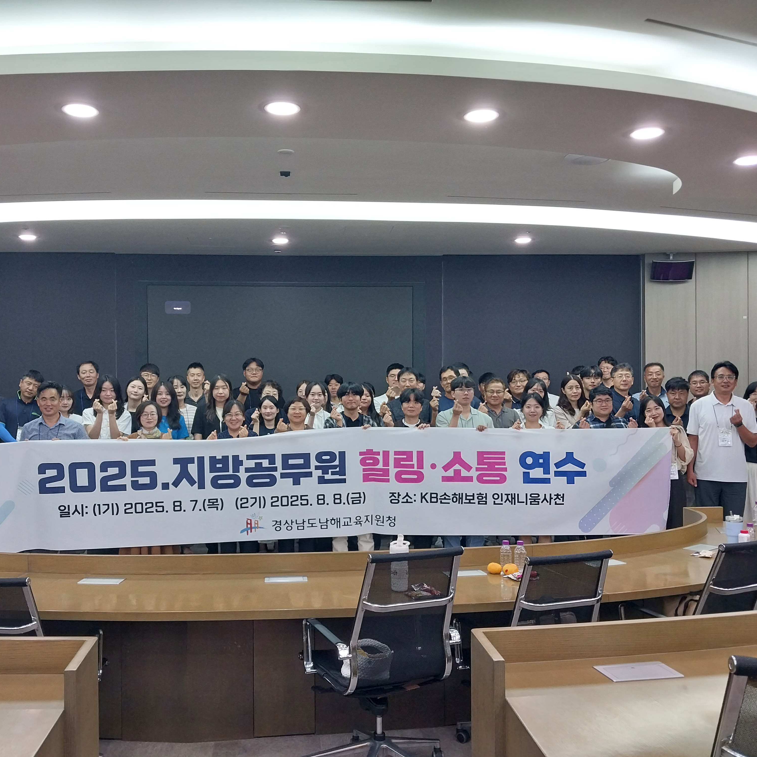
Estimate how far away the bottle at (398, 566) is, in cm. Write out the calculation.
Edges: (399, 534), (398, 592)
Actual size ~ 26.3 cm
Size in pixels = sqrt((399 - 398)**2 + (592 - 534)**2) = 58 px
Focal length ~ 770 px
Depth = focal length * actual size / size in pixels = 770 * 26.3 / 58 = 349.2 cm
